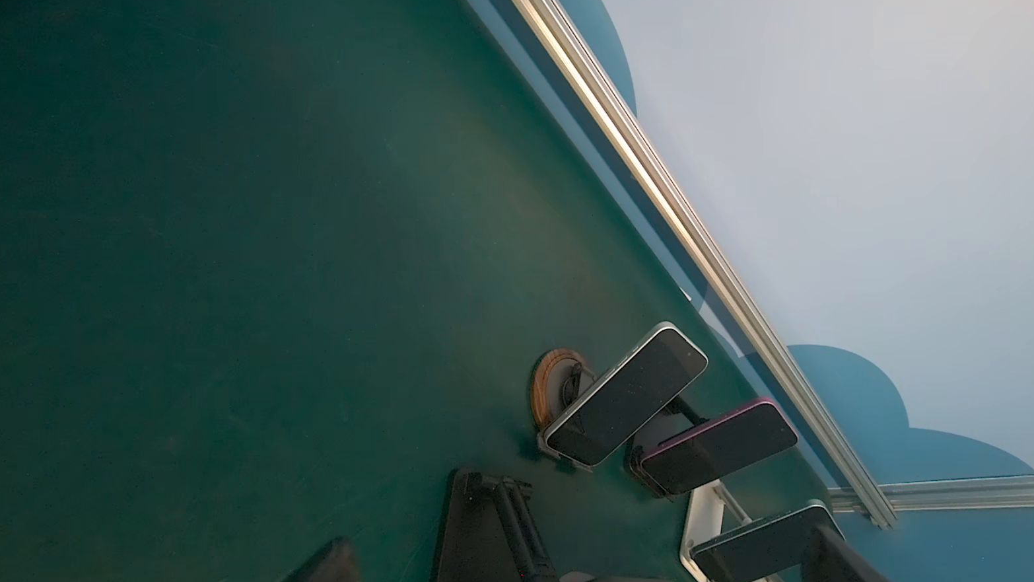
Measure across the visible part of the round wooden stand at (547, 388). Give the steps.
Physical size ≈ 6.9 cm
Opposite edges: (530, 406), (581, 355)
Size in pixels = √((581 − 530)² + (406 − 355)²) = 72 px
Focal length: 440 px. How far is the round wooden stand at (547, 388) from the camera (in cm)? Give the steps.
Distance = focal length × physical size ÷ size in pixels = 440 × 6.9 ÷ 72 = 42.2 cm
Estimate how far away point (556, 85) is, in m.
0.513
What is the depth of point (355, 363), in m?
0.292
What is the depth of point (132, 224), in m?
0.231
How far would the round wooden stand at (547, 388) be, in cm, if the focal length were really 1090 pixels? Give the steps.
Distance = focal length × physical size ÷ size in pixels = 1090 × 6.9 ÷ 72 = 104.5 cm
